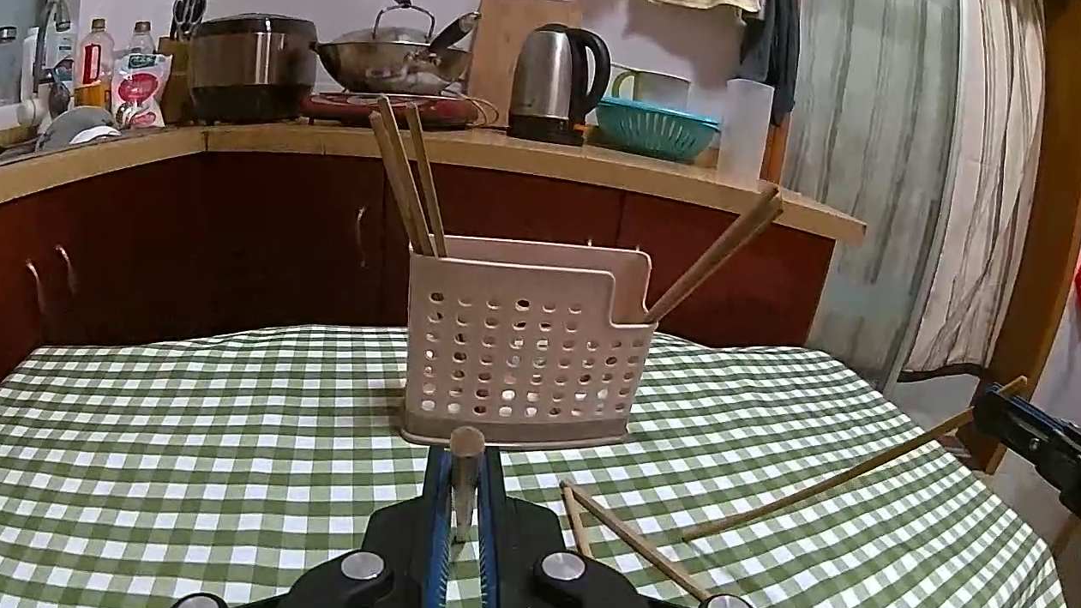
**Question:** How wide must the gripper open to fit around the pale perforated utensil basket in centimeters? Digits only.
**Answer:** 17.8

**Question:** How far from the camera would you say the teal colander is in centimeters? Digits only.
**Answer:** 95.6

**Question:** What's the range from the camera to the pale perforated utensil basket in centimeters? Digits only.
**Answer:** 36.5

